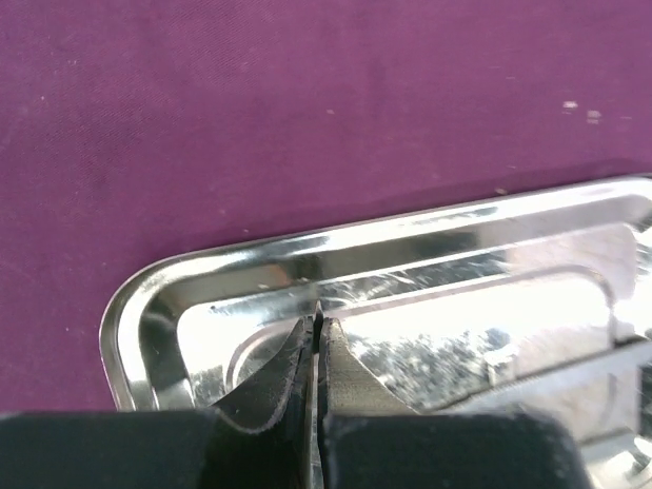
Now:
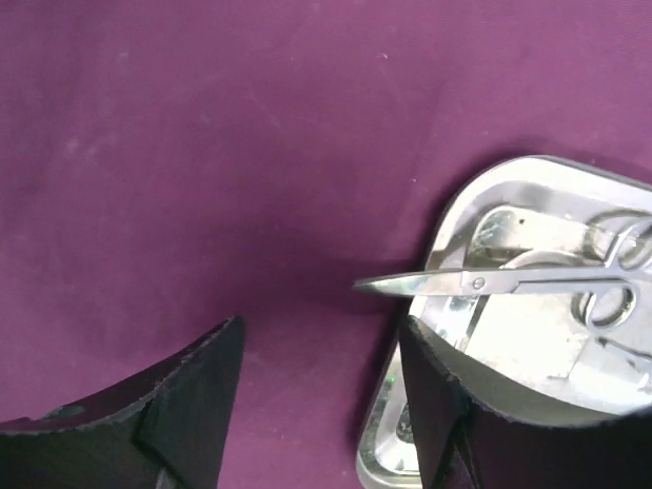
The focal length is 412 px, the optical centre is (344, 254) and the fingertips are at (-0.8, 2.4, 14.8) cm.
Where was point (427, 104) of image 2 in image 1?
[42, 266]
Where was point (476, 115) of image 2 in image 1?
[85, 254]
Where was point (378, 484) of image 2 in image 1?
out of view
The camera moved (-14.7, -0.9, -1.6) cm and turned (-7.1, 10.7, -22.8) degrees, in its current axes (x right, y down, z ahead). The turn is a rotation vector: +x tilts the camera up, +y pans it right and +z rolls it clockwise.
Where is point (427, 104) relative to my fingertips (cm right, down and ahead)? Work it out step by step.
Same point in image 1: (42, 266)
Lens distortion: small
Corrected for the turn = (42, 266) rotated by (7.1, -10.7, 22.8) degrees = (-70, 53)
Disparity in x = -70 − 427 = -497 px
Pixels from centre = -70 − 344 = -414 px
Depth = (focal length × move right − pixels from centre × move ahead) ÷ disparity = (412 × (-14.7) − (-414) × (-1.6)) ÷ (-497) = (-6056.4 − 662.4) ÷ (-497) = -6718.8 ÷ (-497) = 13.5 cm
Right of the camera = (x − centre x) × depth ÷ focal length = (427 − 344) × 13.5 ÷ 412 = 2.7 cm
Down from the camera = (y − centre y) × depth ÷ focal length = (104 − 254) × 13.5 ÷ 412 = -4.9 cm
From the fingertips = (right, down, depth) − fingertips = (2.7, -4.9, 13.5) − (-0.8, 2.4, 14.8) = (3.5, -7.3, -1.3) cm
Is that point where the fingertips would close? no
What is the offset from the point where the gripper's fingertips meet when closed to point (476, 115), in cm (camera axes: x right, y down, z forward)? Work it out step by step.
Same point in image 1: (85, 254)
Lens distortion: small
Corrected for the turn = (85, 254) rotated by (7.1, -10.7, 22.8) degrees = (-9, 64)
Disparity in x = -9 − 476 = -485 px
Pixels from centre = -9 − 344 = -353 px
Depth = (focal length × move right − pixels from centre × move ahead) ÷ disparity = (412 × (-14.7) − (-353) × (-1.6)) ÷ (-485) = (-6056.4 − 564.8) ÷ (-485) = -6621.2 ÷ (-485) = 13.7 cm
Right of the camera = (x − centre x) × depth ÷ focal length = (476 − 344) × 13.7 ÷ 412 = 4.4 cm
Down from the camera = (y − centre y) × depth ÷ focal length = (115 − 254) × 13.7 ÷ 412 = -4.6 cm
From the fingertips = (right, down, depth) − fingertips = (4.4, -4.6, 13.7) − (-0.8, 2.4, 14.8) = (5.2, -7.0, -1.1) cm
Is that point where the fingertips would close? no
